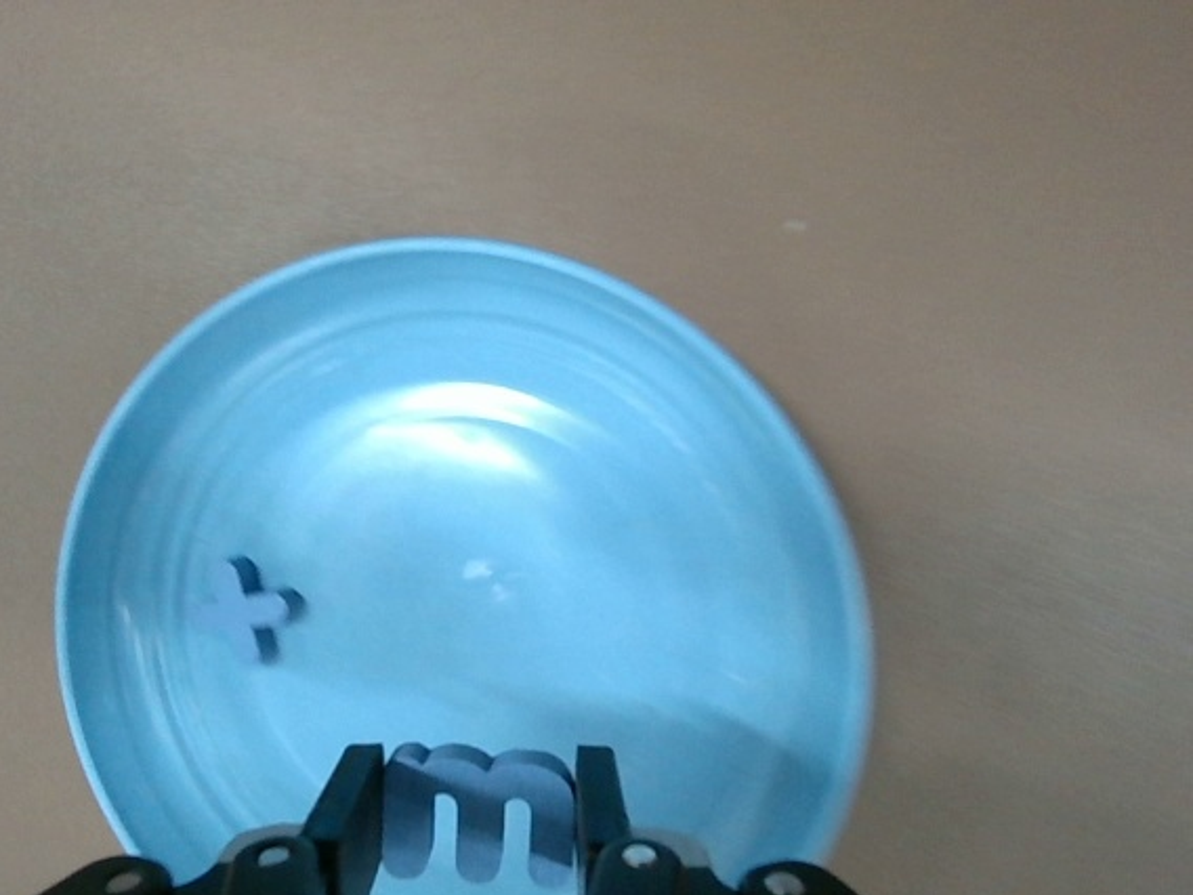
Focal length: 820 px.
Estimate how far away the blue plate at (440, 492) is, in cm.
19.7
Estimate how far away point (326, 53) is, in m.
0.204
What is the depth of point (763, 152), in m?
0.191
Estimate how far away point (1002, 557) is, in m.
0.195
